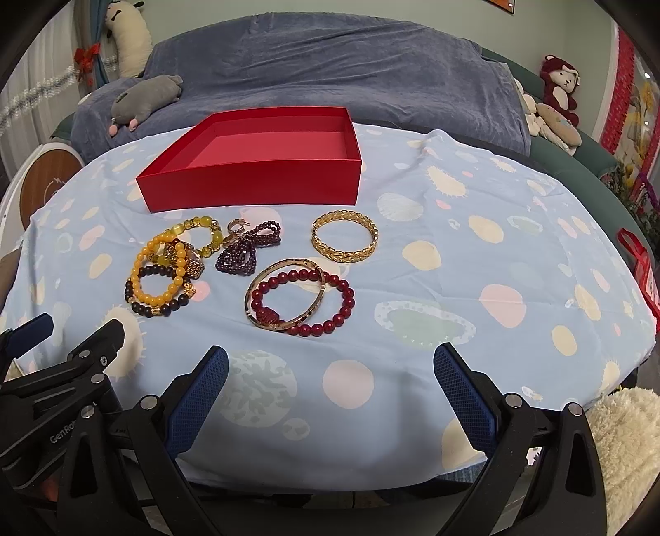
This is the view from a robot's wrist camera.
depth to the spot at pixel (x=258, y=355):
0.144 m.
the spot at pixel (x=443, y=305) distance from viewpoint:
0.174 m.
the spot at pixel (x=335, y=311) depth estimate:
0.170 m.
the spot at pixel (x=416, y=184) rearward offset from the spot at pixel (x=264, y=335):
0.124 m.
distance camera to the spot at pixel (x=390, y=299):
0.177 m.
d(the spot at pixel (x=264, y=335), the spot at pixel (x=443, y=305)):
0.127 m.
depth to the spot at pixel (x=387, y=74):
0.934 m.
